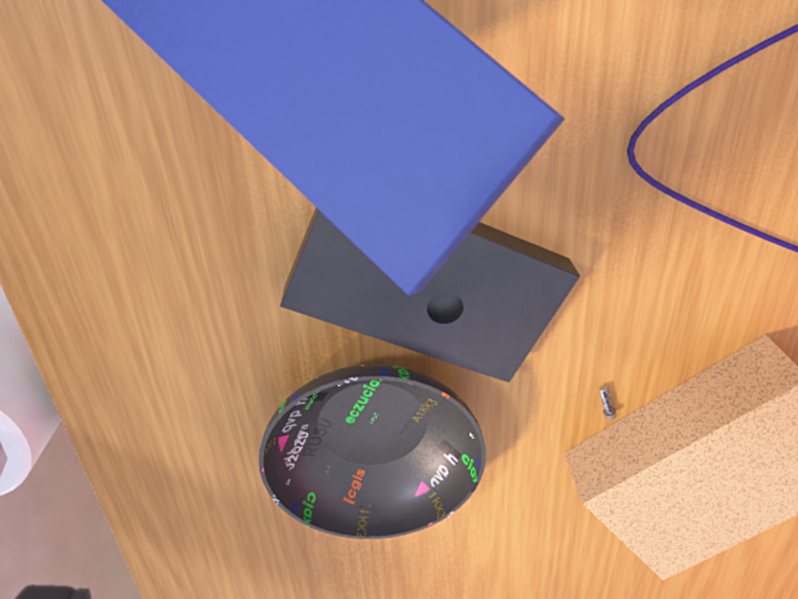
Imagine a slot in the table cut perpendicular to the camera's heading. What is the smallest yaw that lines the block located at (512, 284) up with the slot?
24 deg

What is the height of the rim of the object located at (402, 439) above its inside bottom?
3 centimeters

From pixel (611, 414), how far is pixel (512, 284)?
13 centimeters

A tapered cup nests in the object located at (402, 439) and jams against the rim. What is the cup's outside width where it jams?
12 centimeters

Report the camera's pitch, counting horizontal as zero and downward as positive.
59 deg

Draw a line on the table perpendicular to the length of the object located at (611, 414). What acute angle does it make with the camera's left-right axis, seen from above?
16 deg

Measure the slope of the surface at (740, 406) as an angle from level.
90 deg

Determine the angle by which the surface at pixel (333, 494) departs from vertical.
47 deg

